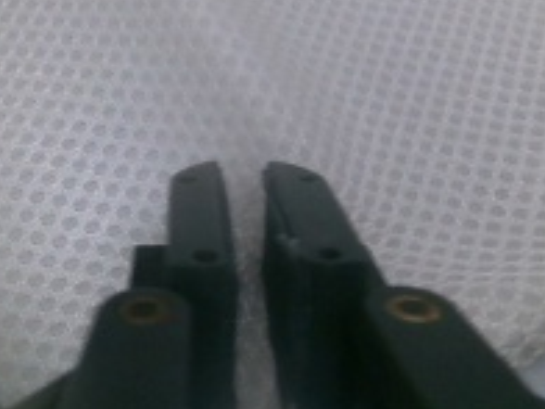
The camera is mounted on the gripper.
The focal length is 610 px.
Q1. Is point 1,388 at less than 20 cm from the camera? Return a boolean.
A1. True

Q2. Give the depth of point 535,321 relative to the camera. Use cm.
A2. 10.3 cm.

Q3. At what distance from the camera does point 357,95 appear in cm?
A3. 12.9 cm.

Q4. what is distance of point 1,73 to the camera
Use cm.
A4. 11.5 cm.

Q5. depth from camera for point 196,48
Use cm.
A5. 12.4 cm.

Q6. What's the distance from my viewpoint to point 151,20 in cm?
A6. 12.7 cm.

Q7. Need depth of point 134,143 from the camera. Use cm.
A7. 11.0 cm.

